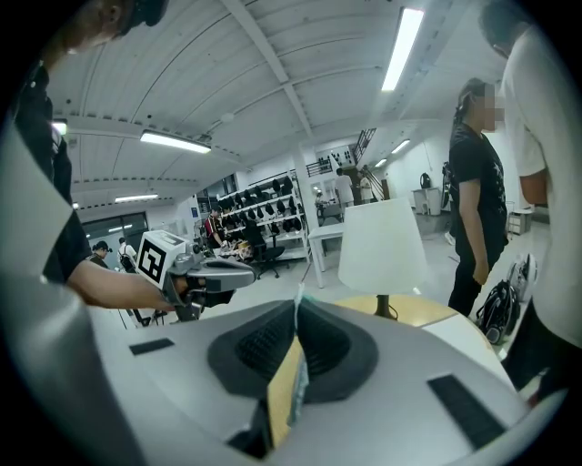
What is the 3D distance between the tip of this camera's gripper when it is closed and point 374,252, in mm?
203

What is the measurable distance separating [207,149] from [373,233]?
2.830 m

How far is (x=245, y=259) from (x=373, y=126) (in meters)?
4.101

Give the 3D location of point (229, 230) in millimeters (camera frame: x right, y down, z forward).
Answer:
(-1643, -26, 3207)

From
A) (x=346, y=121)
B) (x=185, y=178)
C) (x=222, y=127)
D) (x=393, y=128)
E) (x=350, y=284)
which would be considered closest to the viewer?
(x=350, y=284)

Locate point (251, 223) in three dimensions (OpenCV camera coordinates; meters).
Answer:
(-0.947, -0.178, 2.843)

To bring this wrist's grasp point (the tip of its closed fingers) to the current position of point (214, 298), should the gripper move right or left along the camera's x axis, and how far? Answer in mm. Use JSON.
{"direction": "left", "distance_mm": 140}

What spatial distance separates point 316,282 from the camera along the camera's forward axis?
6.730ft

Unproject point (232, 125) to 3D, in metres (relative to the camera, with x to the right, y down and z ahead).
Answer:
(-1.181, -1.988, 2.039)

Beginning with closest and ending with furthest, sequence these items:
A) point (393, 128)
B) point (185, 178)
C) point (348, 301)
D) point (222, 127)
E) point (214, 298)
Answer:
point (214, 298), point (348, 301), point (222, 127), point (393, 128), point (185, 178)

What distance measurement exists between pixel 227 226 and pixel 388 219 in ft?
11.849

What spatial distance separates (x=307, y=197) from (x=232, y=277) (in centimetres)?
305.9

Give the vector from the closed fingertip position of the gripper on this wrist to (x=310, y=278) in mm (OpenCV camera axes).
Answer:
(254, 721, 2109)

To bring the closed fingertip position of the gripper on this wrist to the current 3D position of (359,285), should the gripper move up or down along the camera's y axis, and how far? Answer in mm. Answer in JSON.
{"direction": "down", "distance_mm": 54}

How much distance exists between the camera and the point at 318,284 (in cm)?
185.9

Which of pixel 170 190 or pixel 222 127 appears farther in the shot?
pixel 170 190

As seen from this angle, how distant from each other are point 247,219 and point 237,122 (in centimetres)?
201.5

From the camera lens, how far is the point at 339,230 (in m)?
1.638

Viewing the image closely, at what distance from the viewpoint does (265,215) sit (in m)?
3.000

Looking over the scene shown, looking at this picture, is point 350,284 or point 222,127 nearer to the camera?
point 350,284

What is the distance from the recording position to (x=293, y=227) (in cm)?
282.3

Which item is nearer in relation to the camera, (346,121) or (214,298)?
(214,298)

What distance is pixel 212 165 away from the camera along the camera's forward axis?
3332 mm

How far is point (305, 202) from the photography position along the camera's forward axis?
3131mm

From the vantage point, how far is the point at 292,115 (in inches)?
86.03

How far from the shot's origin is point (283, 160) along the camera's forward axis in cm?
445.0

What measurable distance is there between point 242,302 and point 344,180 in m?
3.709
